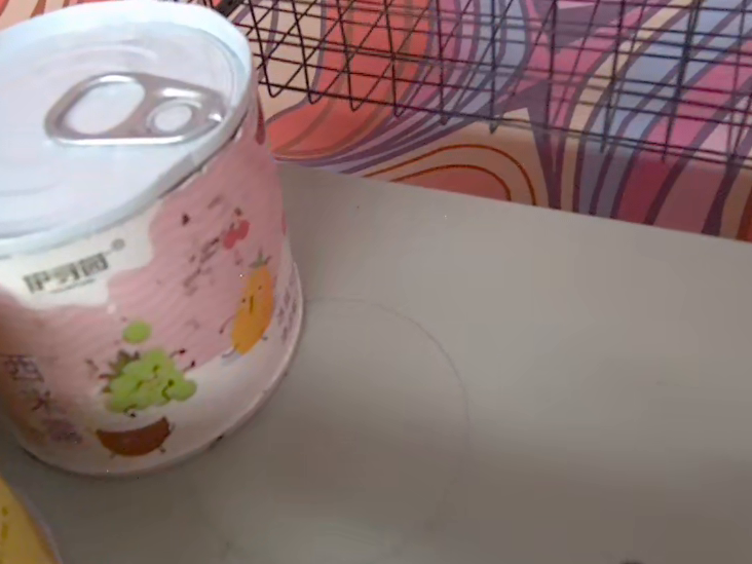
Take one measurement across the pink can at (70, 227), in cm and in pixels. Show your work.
Physical size ≈ 9.3 cm
Opposite edges: (25, 22), (124, 473)
Apparent size = sqrt((124 - 25)^2 + (473 - 22)^2) = 462 px
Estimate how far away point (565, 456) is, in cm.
12.9
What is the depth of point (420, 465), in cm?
13.2
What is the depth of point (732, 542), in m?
0.114
